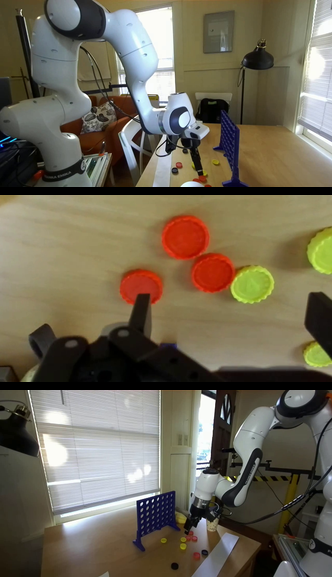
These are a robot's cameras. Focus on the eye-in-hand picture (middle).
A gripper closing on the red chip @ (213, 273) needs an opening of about 3 cm.
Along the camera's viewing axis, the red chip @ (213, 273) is 21 cm out.
